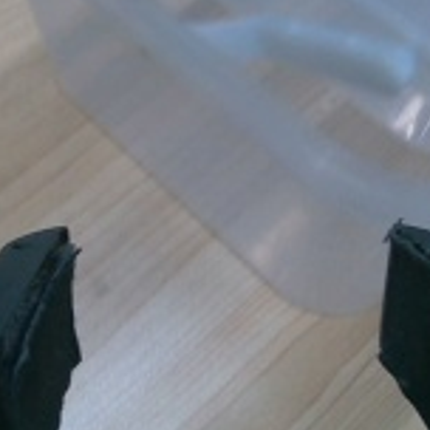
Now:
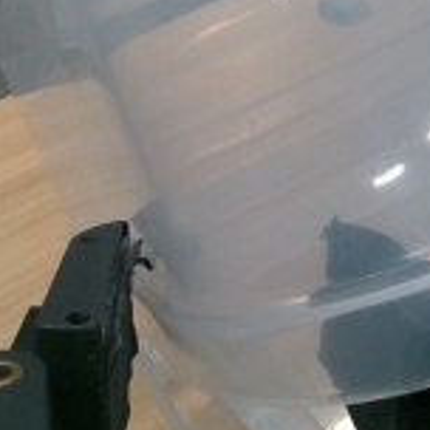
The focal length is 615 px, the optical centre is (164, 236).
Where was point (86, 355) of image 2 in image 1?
on the gripper
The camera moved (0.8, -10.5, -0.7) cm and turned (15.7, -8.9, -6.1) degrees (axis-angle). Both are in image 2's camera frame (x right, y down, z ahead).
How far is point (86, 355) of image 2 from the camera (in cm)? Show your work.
Same point in image 1: it moves with the camera, so can't triangulate
Estimated depth ≈ 7.6 cm
